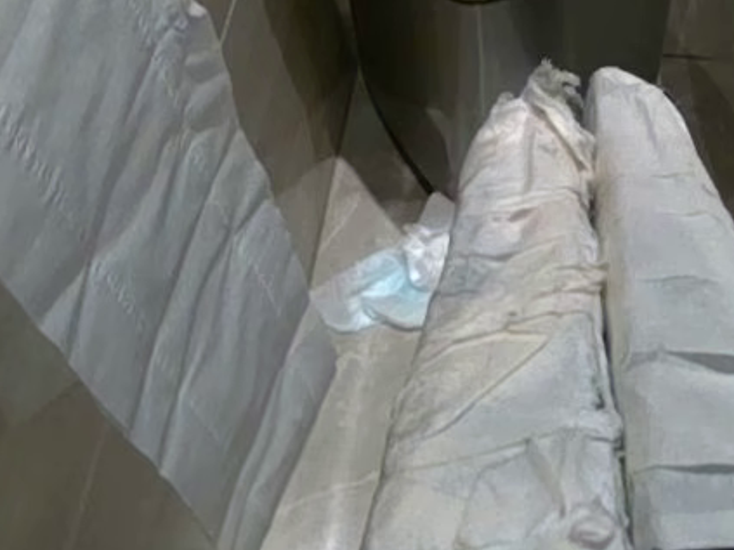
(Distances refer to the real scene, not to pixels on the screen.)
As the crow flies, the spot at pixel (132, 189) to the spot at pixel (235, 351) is 93 millimetres.
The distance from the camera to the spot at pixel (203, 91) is 295 millimetres.
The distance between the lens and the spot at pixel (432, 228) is 870 millimetres.
